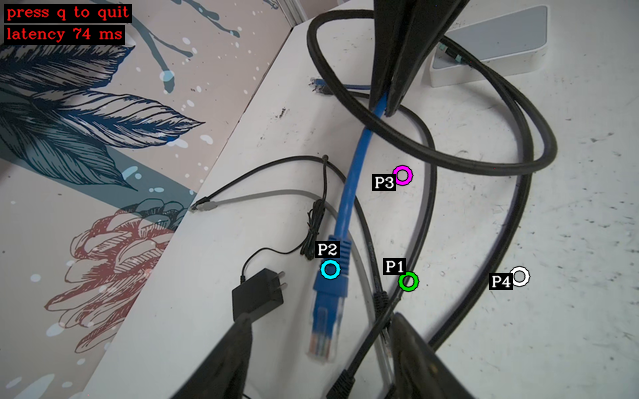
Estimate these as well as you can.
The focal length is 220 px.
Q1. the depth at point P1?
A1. about 18.4 cm

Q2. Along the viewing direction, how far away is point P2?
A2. about 9.1 cm

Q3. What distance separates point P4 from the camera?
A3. about 16.2 cm

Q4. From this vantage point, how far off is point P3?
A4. about 24.8 cm

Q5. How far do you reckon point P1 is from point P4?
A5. about 7.6 cm

